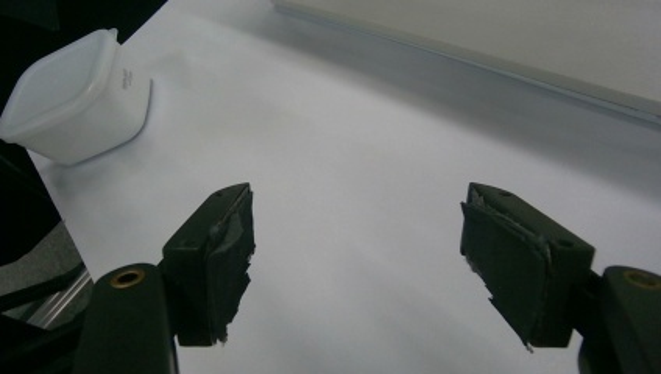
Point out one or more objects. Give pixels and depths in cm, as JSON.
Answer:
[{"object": "white tub", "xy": [74, 97], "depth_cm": 30.2}]

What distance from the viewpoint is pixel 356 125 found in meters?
0.258

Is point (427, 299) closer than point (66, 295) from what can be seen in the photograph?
Yes

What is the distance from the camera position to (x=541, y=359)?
158 millimetres

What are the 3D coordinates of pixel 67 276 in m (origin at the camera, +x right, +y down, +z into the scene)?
(-0.983, 0.338, 1.261)

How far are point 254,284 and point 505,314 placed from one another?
0.579 ft

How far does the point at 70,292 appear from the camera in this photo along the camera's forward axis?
1268mm

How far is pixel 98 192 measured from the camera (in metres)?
0.329

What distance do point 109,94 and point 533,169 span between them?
1.165 ft

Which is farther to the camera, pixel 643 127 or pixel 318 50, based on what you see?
pixel 318 50

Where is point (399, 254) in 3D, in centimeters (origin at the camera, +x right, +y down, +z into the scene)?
(4.2, 4.1, 20.4)

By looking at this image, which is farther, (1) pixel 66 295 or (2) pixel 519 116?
(1) pixel 66 295

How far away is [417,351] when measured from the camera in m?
0.178

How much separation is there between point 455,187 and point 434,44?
0.115 m

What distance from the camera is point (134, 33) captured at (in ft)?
1.519

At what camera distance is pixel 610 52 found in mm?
196

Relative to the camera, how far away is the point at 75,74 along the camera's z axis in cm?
32.0

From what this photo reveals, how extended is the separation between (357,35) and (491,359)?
0.265 metres
